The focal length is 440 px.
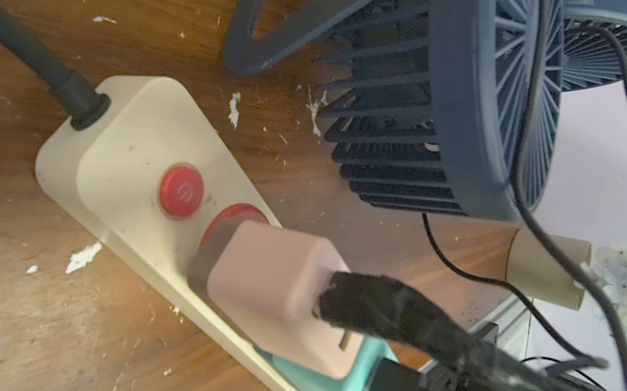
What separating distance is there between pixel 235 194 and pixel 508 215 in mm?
106

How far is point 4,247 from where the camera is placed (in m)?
0.13

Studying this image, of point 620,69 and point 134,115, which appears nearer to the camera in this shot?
point 134,115

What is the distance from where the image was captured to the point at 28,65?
0.13 m

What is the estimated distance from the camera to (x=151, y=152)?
0.13 m

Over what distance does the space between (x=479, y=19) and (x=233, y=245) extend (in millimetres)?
100

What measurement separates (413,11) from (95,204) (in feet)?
0.38

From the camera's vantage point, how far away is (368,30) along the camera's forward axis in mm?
160

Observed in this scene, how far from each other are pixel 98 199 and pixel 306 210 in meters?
0.14

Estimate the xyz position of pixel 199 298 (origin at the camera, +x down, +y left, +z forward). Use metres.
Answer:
(0.033, 0.040, 0.150)

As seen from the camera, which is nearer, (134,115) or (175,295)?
(134,115)

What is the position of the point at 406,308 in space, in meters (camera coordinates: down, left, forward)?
(0.025, -0.021, 0.108)

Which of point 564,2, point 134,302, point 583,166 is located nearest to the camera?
point 134,302

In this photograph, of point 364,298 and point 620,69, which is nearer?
point 364,298

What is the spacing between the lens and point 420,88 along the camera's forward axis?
154 mm

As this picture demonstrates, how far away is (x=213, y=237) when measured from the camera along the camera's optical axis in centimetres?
14.2

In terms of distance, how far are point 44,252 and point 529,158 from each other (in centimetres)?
18.4

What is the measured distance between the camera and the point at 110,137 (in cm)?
12.1

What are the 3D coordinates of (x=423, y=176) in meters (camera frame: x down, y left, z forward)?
(-0.007, -0.042, 0.178)

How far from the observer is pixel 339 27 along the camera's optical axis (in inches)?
6.56

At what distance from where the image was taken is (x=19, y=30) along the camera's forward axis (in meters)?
0.11

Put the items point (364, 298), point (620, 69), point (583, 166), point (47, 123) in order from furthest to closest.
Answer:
1. point (583, 166)
2. point (620, 69)
3. point (47, 123)
4. point (364, 298)

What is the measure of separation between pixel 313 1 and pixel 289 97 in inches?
2.79
